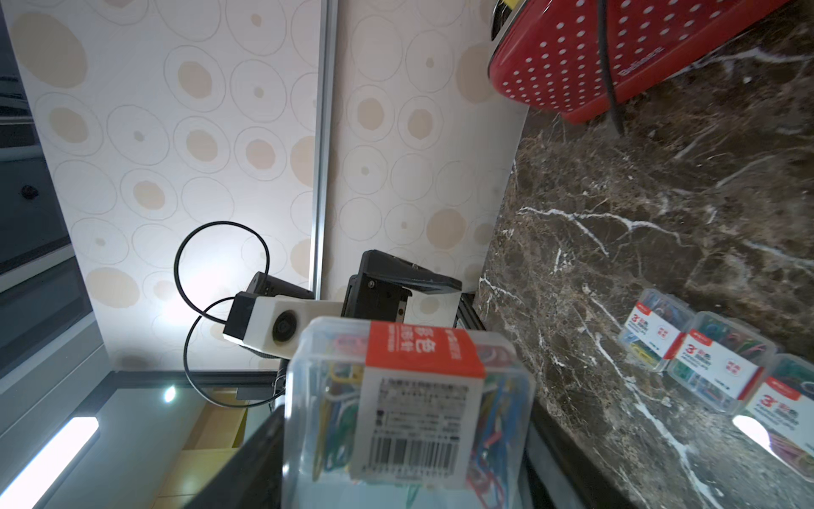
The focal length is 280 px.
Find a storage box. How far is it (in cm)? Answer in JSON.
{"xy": [501, 435], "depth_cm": 6.7}
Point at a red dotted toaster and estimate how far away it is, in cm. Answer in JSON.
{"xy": [544, 66], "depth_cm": 32.8}
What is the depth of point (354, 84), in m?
0.58
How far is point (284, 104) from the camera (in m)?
0.57
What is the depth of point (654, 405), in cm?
31.6
